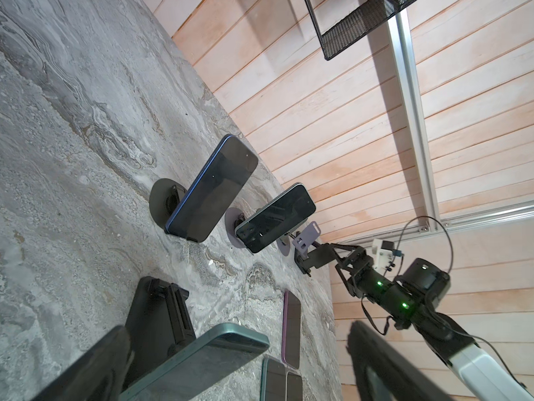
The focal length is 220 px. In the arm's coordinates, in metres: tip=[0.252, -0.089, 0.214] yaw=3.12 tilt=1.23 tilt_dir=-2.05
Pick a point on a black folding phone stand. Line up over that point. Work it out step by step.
Black folding phone stand: pixel (167, 191)
Going straight down, the gripper lands at: (63, 341)
Offset right in the picture ≈ 0.071 m
Offset up in the picture ≈ 0.188 m
Picture right, in the arm's axes = (cos(yaw), sin(yaw)) = (cos(3.12), sin(3.12)) = (-1.000, 0.022)
Picture up, in the arm's axes = (-sin(yaw), cos(yaw)) = (-0.022, -1.000)
Move = offset right × picture right + offset up × picture up = 0.071 × (-1.000, 0.022) + 0.188 × (-0.022, -1.000) = (-0.075, -0.186) m
Target = tip + move = (0.252, -0.089) + (-0.075, -0.186) = (0.177, -0.275) m
Distance to move = √((-0.075)² + (-0.186)²) = 0.201 m
Lined up before moving (within 0.02 m)? 0.201 ≥ 0.02, so no
